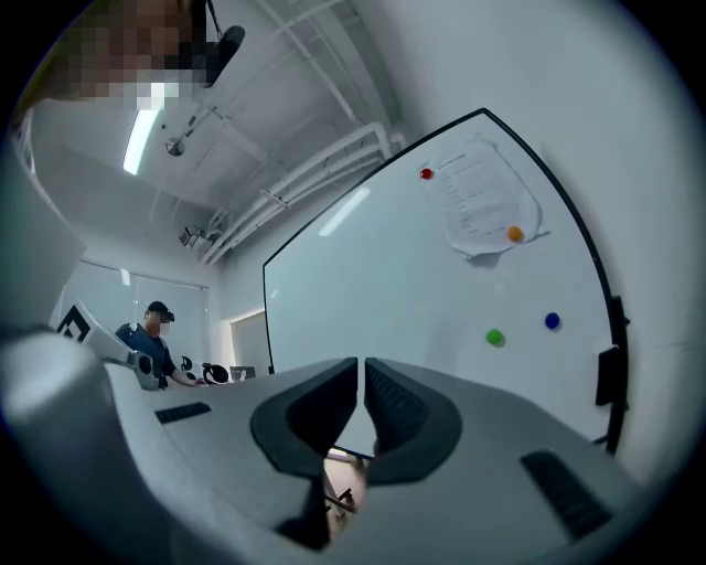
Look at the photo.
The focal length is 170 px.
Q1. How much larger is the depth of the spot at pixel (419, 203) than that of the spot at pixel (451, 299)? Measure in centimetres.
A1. 6.6 cm

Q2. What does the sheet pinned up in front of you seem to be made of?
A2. It seems to be made of thin white paper.

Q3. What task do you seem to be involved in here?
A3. I seem to be working at a whiteboard, probably handling the round magnets or the paper on it.

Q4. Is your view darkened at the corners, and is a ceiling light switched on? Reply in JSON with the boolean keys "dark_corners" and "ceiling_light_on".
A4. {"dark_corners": true, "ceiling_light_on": true}

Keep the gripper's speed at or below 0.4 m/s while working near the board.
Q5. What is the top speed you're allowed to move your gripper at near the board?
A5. The top speed allowed near the board is 0.4 m/s.

